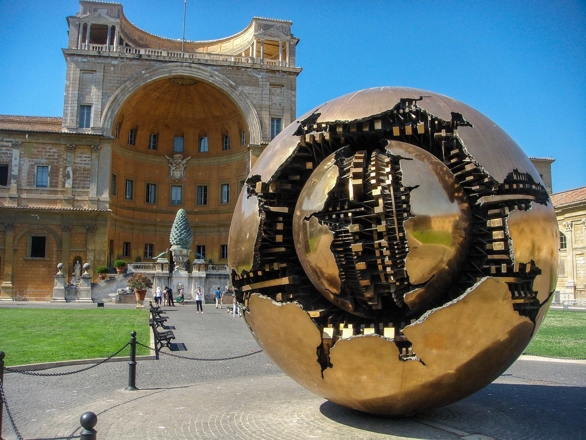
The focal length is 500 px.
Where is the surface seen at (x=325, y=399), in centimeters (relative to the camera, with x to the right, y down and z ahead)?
(42, 233, 650)

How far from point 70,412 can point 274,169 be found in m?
4.23

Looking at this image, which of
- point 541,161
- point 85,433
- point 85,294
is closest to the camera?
point 85,433

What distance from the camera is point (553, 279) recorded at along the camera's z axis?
16.4 ft

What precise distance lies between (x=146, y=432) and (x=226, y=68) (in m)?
37.6

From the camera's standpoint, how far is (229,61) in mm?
39844

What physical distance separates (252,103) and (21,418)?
35.6 m

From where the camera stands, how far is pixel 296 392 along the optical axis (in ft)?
23.7

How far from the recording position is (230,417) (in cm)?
589

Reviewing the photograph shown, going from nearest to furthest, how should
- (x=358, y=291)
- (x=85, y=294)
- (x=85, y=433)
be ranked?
(x=85, y=433) < (x=358, y=291) < (x=85, y=294)

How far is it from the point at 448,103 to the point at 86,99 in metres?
38.2

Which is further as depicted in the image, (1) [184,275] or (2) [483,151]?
(1) [184,275]

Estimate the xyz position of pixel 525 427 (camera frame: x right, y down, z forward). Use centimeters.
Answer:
(255, 226, 547)

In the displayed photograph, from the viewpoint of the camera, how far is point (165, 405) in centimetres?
667

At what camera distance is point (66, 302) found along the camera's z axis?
98.0 ft

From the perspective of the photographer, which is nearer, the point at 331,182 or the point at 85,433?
the point at 85,433

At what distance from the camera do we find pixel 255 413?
6.04 metres

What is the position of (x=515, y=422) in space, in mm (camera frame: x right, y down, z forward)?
(2497, 2274, 5617)

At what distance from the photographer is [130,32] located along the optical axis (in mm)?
43281

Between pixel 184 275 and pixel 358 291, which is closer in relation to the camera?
pixel 358 291

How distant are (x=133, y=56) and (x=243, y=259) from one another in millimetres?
37737

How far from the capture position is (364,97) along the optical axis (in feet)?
17.0

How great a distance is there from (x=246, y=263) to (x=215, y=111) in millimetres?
39333
